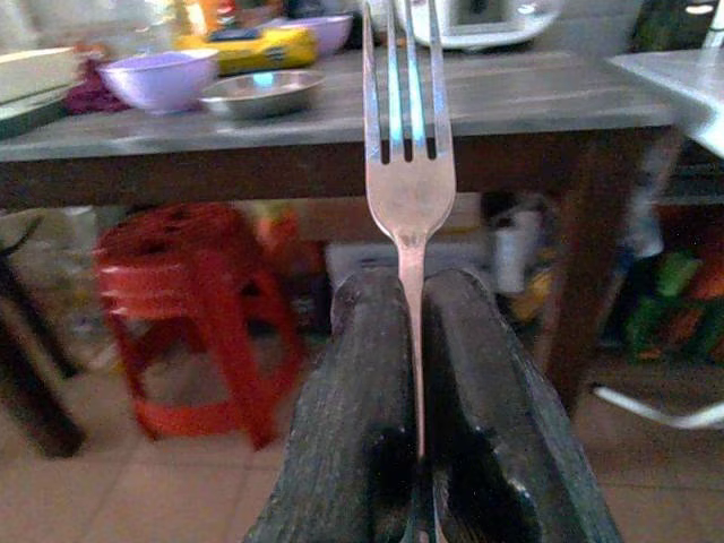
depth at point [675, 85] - 55.4 cm
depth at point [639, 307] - 97.8 cm
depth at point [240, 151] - 52.3 cm
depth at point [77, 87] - 67.0 cm
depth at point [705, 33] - 74.5 cm
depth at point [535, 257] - 100.1 cm
